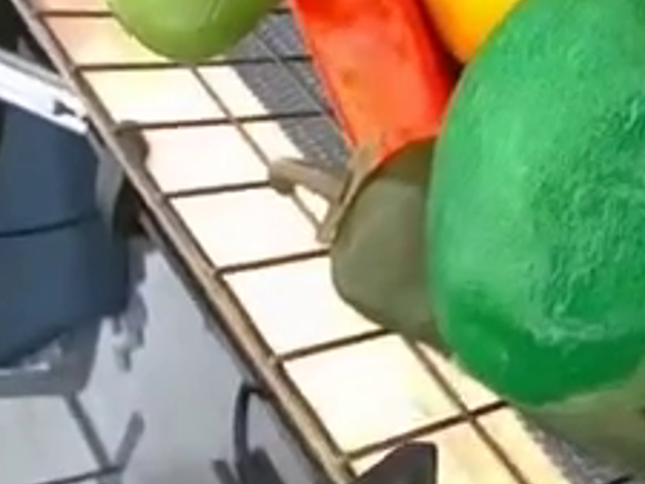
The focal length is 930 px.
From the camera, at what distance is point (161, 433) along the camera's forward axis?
7.609 feet

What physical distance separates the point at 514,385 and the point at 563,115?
0.042 metres

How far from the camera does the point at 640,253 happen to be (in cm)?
12.0

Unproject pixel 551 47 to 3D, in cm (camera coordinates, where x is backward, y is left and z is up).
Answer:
(-12.9, -3.2, 2.7)

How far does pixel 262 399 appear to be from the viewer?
44.8cm

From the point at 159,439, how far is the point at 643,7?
2.308m

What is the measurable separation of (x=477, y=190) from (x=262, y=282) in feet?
1.027

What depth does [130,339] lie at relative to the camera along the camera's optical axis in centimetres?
158.9

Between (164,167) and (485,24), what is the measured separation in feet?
1.158

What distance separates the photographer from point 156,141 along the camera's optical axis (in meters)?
0.518

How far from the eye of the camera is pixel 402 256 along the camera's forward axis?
0.583 feet

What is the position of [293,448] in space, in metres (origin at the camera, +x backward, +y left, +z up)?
(-0.423, 0.011, -0.092)

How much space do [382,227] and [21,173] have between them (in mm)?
578

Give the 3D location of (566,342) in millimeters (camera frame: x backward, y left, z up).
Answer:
(-129, -35, -14)

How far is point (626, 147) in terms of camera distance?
0.398ft

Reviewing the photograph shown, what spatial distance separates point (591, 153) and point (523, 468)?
0.691ft

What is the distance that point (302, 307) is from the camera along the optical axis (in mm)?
417

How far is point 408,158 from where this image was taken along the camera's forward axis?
18.0cm
